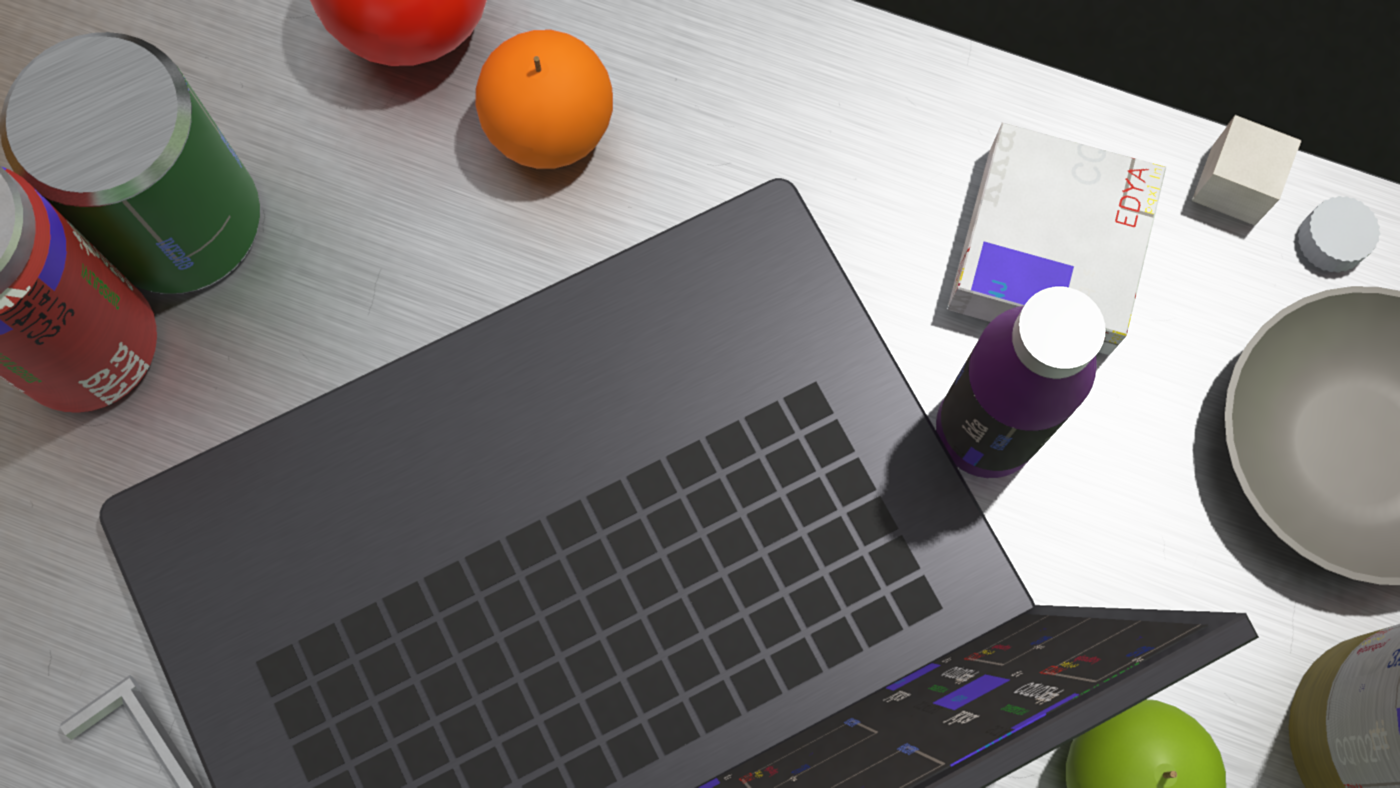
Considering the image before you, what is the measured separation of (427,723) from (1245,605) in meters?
0.348

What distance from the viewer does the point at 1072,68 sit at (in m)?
1.259

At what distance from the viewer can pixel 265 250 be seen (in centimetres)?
70.6

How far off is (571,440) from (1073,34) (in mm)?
709

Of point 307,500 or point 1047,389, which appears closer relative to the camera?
point 1047,389

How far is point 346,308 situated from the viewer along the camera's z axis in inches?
27.53

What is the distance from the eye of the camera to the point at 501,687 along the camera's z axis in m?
0.643

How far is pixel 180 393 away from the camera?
688mm

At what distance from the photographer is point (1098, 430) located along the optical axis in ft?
2.252

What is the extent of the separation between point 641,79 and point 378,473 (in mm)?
221

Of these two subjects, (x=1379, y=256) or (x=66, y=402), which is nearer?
(x=66, y=402)

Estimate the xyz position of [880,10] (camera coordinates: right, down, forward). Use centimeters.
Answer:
(8.6, -18.2, 74.1)

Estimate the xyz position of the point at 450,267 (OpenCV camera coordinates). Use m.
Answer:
(-0.113, -0.057, 0.705)

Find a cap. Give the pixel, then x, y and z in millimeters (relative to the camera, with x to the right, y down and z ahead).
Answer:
[1339,234], at (285, -71, 696)

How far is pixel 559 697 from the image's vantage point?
641 mm

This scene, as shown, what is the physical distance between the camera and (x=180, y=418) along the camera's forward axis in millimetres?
685

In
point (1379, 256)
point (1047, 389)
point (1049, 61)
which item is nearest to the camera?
point (1047, 389)

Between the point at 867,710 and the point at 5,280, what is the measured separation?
1.166ft

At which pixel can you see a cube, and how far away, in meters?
[1246, 170], 0.687 meters
